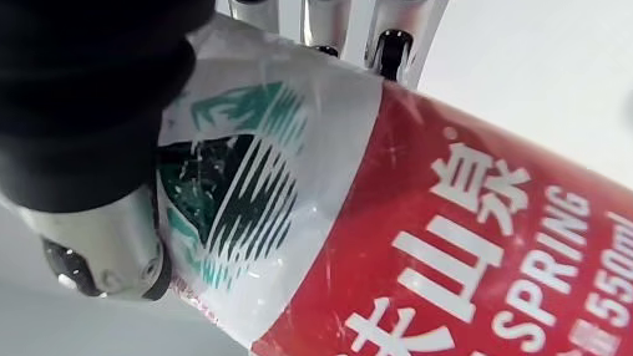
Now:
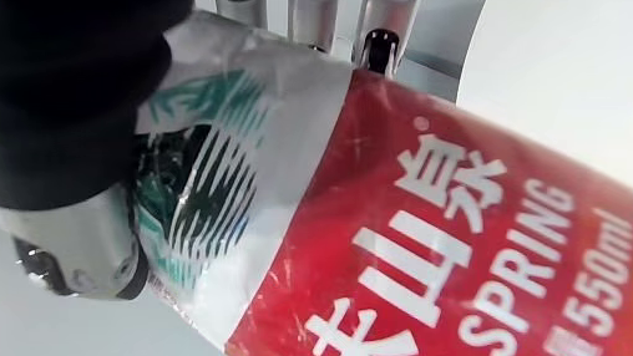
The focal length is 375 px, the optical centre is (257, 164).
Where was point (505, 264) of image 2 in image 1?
moved
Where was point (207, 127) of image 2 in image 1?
moved
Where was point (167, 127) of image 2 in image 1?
moved
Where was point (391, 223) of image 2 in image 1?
moved
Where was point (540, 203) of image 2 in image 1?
moved
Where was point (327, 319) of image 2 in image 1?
moved
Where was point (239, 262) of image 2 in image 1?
moved
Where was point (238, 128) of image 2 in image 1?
moved
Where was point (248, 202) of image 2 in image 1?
moved
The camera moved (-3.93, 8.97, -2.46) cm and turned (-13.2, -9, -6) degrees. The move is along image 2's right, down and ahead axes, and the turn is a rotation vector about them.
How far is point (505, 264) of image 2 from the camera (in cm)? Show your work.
Match in image 1: it moved, so can't triangulate
Estimated depth ~ 6.4 cm
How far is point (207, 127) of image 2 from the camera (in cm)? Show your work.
Match in image 1: it moved, so can't triangulate
Estimated depth ~ 7.4 cm
